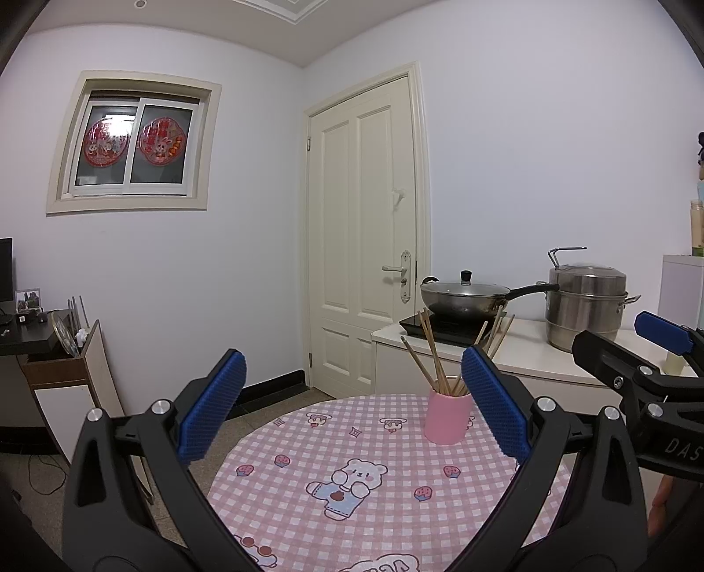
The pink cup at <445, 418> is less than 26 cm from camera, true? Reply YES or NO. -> NO
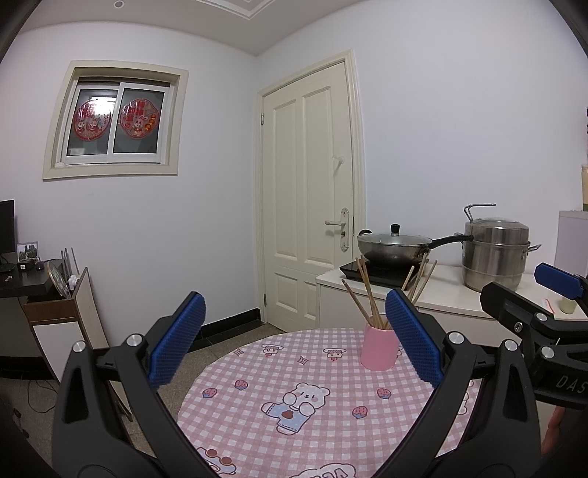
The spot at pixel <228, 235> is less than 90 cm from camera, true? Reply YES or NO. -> NO
